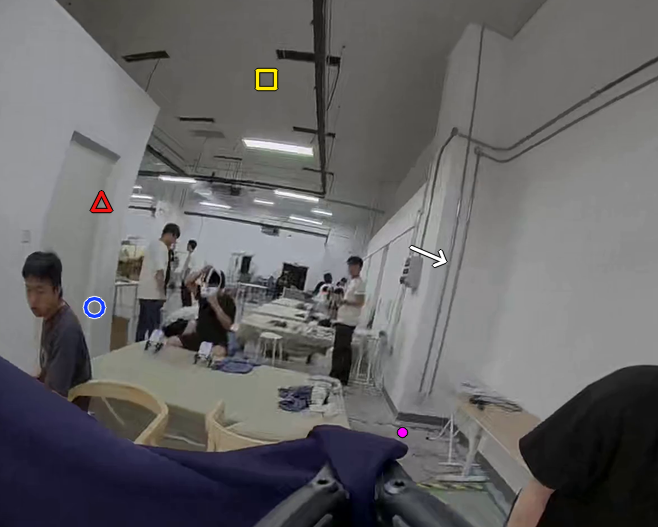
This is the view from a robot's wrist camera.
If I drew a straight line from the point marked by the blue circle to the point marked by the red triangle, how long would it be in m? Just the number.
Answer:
1.12
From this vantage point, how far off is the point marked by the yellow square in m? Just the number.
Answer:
5.76
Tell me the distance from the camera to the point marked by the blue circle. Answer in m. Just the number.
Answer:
2.90
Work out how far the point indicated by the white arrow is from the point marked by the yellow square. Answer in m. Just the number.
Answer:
5.12
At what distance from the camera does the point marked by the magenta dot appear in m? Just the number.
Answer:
2.89
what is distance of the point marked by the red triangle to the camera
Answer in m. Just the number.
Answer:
2.81
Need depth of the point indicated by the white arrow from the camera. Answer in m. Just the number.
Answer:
3.27
